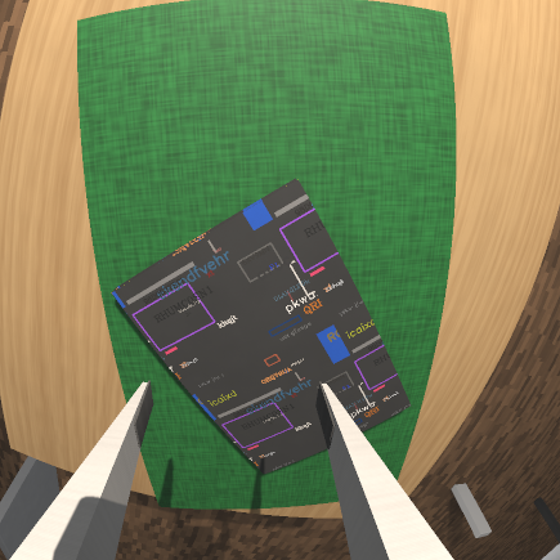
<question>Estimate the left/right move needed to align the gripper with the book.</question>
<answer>0.9 in right</answer>
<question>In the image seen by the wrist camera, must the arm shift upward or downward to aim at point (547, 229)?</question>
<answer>Up</answer>
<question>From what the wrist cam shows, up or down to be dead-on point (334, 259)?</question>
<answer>Up</answer>
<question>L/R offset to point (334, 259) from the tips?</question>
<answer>2.8 in right</answer>
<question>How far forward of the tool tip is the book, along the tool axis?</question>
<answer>Approx. 4.5 in</answer>
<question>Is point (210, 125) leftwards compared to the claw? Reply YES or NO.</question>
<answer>YES</answer>
